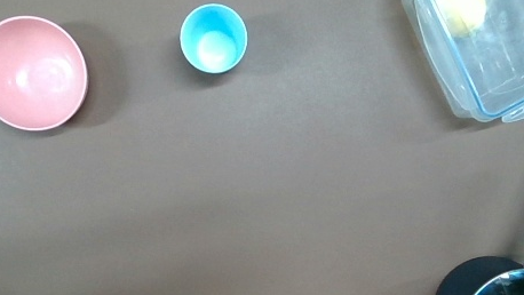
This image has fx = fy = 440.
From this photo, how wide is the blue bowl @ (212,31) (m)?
0.080
